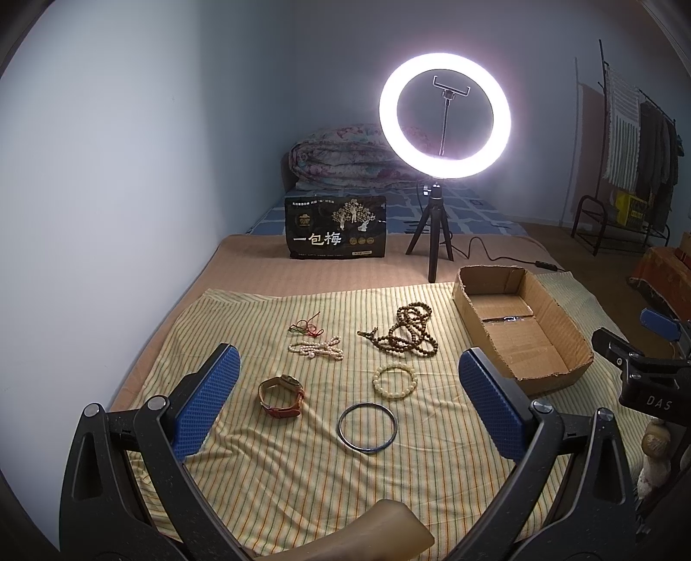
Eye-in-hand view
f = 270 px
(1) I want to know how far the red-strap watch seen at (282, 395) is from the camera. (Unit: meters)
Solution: Its depth is about 0.317 meters.
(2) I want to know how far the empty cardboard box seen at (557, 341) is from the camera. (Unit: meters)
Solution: Its depth is about 0.332 meters.
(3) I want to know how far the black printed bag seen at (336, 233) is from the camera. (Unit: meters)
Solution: Its depth is about 0.608 meters.
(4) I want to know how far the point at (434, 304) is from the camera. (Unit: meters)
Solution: Its depth is about 0.469 meters.
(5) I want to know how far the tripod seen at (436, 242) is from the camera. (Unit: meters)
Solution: Its depth is about 0.535 meters.
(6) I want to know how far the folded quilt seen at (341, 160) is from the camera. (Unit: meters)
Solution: Its depth is about 1.192 meters.
